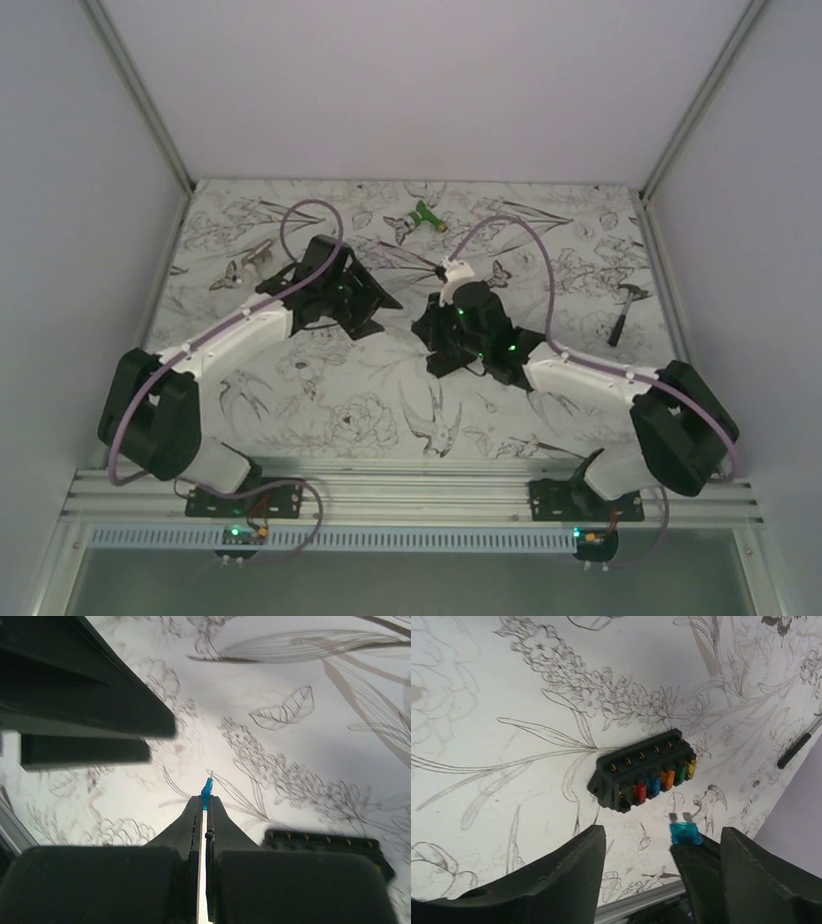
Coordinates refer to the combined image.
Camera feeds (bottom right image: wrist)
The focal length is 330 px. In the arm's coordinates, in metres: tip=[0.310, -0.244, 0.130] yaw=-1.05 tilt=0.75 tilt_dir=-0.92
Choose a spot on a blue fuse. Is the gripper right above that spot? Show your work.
Blue fuse: at (684, 833)
Going straight down, the gripper lands at: (526, 720)
Gap right in the image ~ 0.029 m
Gap up in the image ~ -0.034 m
Image right, in the arm's axes = (cos(yaw), sin(yaw)) = (cos(-1.05), sin(-1.05)) = (0.498, -0.867)
Image up, in the arm's axes = (-sin(yaw), cos(yaw)) = (0.867, 0.498)
Move = gap right * image right + gap up * image up = 0.029 * (0.498, -0.867) + (-0.034) * (0.867, 0.498) = (-0.015, -0.042) m
Goal = tip + move = (0.310, -0.244) + (-0.015, -0.042) = (0.295, -0.286) m
Distance to move = sqrt((-0.015)**2 + (-0.042)**2) = 0.045 m
Lined up (within 0.02 m)? 0.045 >= 0.02, so no
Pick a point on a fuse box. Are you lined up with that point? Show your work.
Fuse box: at (642, 771)
Going straight down, the gripper lands at: (526, 720)
Gap right in the image ~ 0.070 m
Gap up in the image ~ -0.070 m
Image right, in the arm's axes = (cos(yaw), sin(yaw)) = (cos(-1.05), sin(-1.05)) = (0.498, -0.867)
Image up, in the arm's axes = (-sin(yaw), cos(yaw)) = (0.867, 0.498)
Move = gap right * image right + gap up * image up = 0.070 * (0.498, -0.867) + (-0.070) * (0.867, 0.498) = (-0.026, -0.096) m
Goal = tip + move = (0.310, -0.244) + (-0.026, -0.096) = (0.284, -0.340) m
Distance to move = sqrt((-0.026)**2 + (-0.096)**2) = 0.099 m
Lined up (within 0.02 m)? 0.099 >= 0.02, so no
